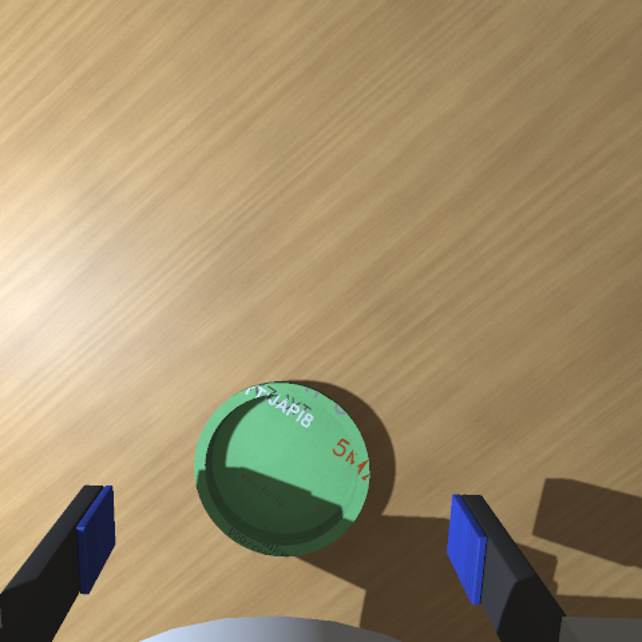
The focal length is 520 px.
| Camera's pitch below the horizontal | 87° |
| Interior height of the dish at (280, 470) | 0.8 cm |
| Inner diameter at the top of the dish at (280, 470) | 5.3 cm |
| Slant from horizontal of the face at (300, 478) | 0° |
